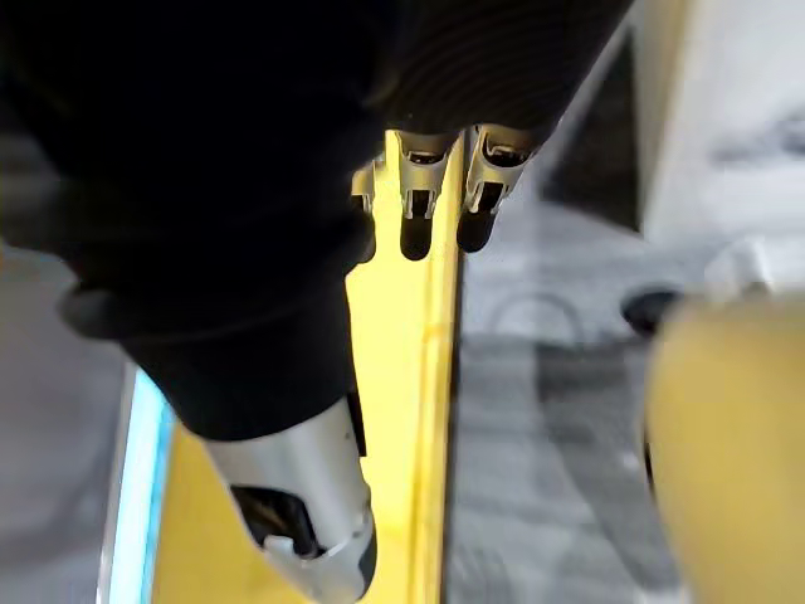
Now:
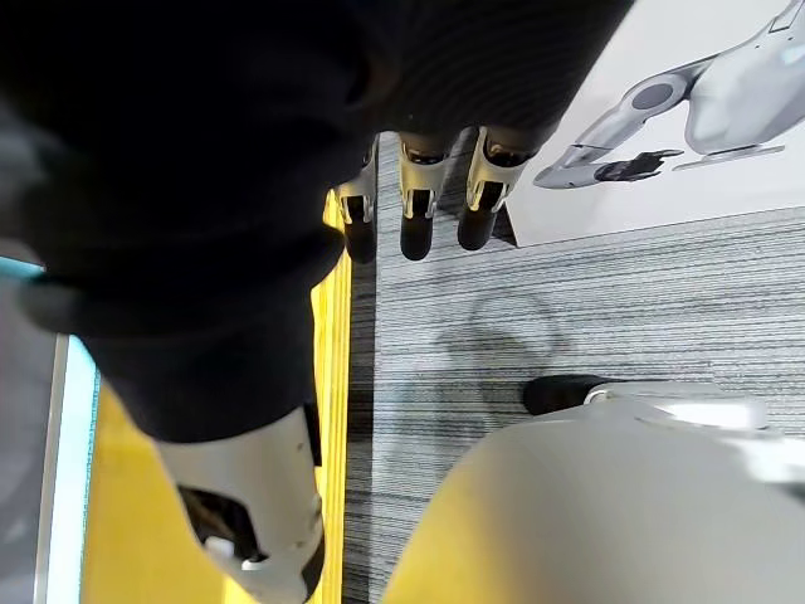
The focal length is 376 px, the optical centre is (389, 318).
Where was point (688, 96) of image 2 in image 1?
out of view
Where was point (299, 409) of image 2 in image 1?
on the gripper
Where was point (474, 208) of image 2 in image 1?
on the gripper
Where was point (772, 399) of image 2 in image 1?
out of view
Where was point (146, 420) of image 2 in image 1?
on the gripper
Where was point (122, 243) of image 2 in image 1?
on the gripper
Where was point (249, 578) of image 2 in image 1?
on the gripper
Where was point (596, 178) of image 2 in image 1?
[782, 149]
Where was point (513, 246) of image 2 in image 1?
[638, 234]
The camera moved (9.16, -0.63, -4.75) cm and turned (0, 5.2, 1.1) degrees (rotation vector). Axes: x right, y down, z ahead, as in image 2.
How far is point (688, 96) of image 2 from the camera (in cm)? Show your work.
In image 1: out of view, so can't triangulate
Depth by eye ≈ 28.7 cm
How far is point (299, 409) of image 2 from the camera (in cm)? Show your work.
In image 1: it moves with the camera, so can't triangulate
Depth by eye ≈ 6.7 cm
